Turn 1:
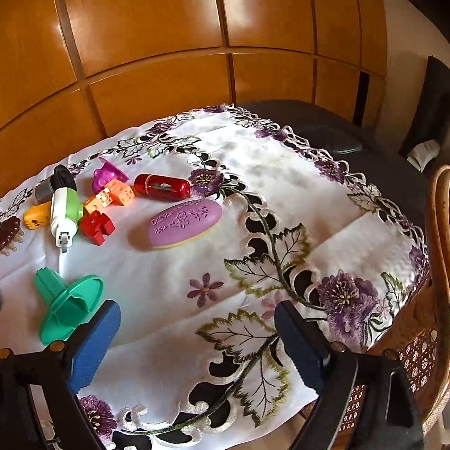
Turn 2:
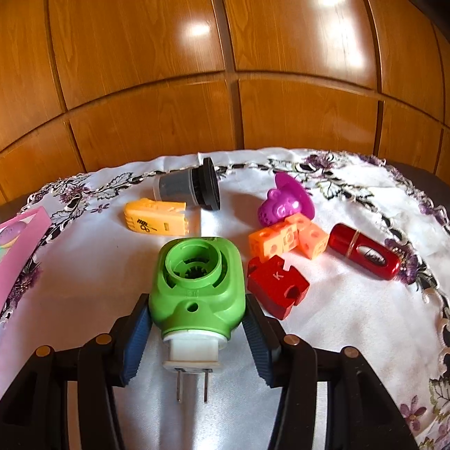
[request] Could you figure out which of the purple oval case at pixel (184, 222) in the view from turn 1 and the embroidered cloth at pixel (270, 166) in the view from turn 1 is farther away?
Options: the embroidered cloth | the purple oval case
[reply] the embroidered cloth
